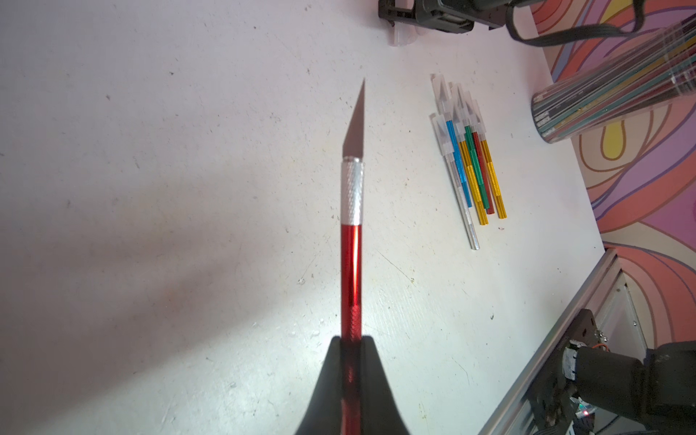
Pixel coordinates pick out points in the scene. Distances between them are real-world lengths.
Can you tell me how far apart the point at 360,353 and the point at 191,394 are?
11.5 centimetres

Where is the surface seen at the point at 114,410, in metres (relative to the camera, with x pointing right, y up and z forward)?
(-0.115, -0.090, 0.118)

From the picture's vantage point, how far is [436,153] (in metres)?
0.26

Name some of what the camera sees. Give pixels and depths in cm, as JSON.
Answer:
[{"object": "white tabletop", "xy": [150, 188], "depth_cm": 13.7}, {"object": "slim red metallic carving knife", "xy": [351, 264], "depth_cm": 7.8}]

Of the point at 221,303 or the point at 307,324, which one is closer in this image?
the point at 221,303

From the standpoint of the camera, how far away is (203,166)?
0.15m

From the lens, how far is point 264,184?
0.17 m

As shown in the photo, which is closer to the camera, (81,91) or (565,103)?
(81,91)

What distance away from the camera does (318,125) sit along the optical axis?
0.20 m

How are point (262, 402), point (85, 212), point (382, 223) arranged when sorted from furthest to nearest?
point (382, 223)
point (262, 402)
point (85, 212)

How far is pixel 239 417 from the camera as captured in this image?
143 millimetres

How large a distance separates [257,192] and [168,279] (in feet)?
0.22

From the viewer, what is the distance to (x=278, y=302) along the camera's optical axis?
162 millimetres

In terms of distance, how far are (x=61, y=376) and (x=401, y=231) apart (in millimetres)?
219

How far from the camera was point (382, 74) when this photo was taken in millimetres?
239

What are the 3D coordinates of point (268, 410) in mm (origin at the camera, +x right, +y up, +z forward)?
(-50, -114, 151)

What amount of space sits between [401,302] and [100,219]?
0.676 ft

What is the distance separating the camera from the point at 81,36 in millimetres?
131
